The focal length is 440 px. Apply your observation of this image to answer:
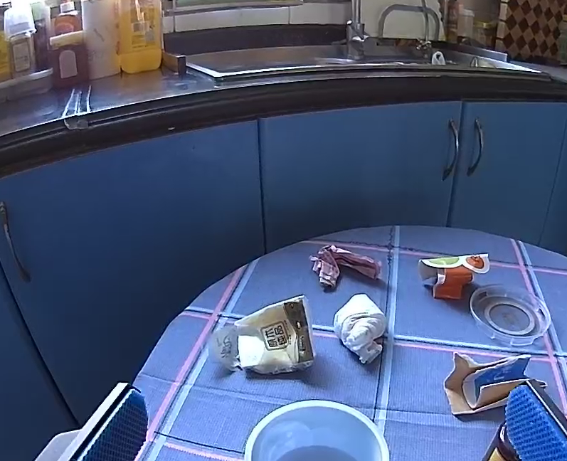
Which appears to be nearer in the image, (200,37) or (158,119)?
(158,119)

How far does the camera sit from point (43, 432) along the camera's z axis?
1.989 feet

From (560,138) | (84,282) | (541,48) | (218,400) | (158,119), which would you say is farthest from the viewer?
(541,48)

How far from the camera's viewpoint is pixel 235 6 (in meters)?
0.86

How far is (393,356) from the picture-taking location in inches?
14.67

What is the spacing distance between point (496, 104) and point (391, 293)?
0.50 meters

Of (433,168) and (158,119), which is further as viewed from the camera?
(433,168)

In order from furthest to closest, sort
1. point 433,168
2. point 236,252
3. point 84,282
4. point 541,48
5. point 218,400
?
point 541,48 > point 433,168 > point 236,252 > point 84,282 > point 218,400

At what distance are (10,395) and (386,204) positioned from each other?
0.69 meters

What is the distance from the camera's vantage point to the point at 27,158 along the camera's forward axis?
0.46 metres

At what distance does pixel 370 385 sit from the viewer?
1.125 ft

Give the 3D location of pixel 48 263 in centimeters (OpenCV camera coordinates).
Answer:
(-30.8, 3.6, 51.5)

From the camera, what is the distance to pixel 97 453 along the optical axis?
81 mm

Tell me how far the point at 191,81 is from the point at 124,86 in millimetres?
117

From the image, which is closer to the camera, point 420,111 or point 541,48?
point 420,111

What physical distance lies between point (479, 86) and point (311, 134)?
345mm

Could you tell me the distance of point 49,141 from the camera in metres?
0.46

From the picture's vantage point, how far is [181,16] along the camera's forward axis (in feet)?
3.09

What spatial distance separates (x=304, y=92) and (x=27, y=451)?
74.0 centimetres

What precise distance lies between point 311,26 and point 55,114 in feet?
2.60

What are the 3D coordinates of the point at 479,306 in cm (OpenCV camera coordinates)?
(20.5, 7.8, 42.4)

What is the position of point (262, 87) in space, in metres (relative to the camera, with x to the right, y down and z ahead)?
(-0.029, -0.188, 0.556)

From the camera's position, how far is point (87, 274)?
0.55m
